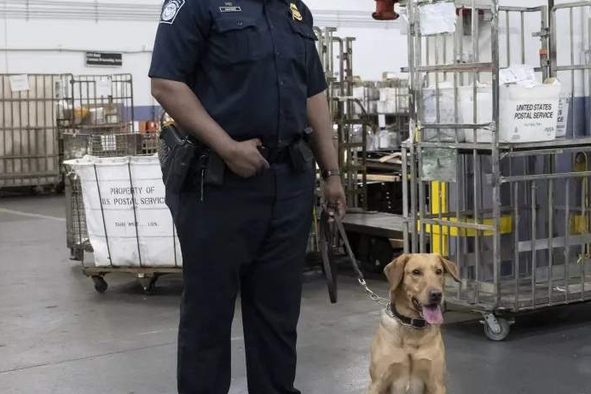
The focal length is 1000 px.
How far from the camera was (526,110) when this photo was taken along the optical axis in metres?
5.23

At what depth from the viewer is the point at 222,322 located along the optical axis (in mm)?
3330

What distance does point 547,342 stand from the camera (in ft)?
17.3

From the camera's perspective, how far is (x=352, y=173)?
819 cm

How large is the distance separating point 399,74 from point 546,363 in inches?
676

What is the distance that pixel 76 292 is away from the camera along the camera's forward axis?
707 cm

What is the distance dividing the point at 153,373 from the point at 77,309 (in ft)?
5.98

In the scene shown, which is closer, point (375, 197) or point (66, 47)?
point (375, 197)

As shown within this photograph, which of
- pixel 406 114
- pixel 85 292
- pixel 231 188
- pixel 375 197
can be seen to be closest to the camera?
pixel 231 188

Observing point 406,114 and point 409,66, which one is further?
point 406,114

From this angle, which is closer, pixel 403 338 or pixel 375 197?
pixel 403 338

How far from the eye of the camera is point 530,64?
6.36 metres

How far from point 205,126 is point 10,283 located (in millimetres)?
4861

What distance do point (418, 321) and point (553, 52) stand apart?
3.26m

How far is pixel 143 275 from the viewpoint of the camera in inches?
272

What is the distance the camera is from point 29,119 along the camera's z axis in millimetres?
15455

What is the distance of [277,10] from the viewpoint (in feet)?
10.9

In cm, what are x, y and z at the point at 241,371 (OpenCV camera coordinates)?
(-26, 83, 477)

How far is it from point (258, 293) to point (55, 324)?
9.90ft

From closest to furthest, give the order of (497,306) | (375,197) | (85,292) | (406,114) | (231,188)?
(231,188) → (497,306) → (85,292) → (375,197) → (406,114)

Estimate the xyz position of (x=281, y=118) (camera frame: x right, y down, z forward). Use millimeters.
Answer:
(-44, -254, 3246)

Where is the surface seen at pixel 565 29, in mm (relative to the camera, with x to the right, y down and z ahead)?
(1732, -1074, 6371)

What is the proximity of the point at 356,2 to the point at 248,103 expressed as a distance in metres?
19.7
